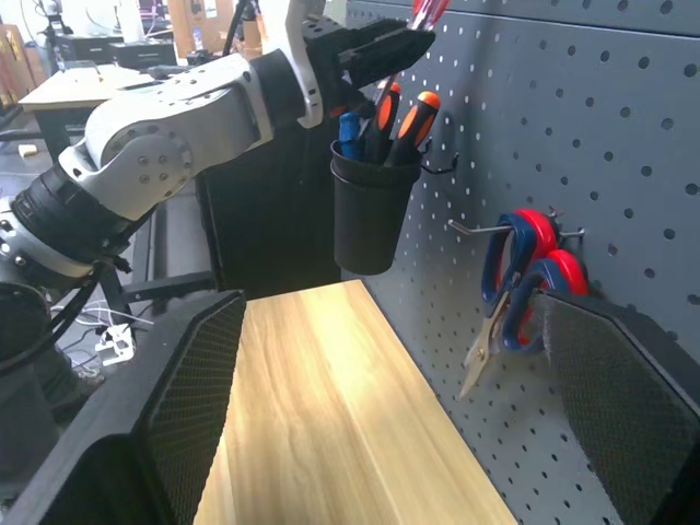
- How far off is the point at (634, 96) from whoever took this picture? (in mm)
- The camera is 211 mm from the point at (634, 96).
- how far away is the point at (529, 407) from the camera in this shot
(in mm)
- About 326 mm.
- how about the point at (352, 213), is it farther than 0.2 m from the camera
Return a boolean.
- true
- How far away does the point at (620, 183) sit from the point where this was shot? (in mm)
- I'd estimate 226 mm.
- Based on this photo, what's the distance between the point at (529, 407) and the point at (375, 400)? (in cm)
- ~19.3 cm
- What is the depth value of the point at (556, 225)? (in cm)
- Maybe 27.3 cm.
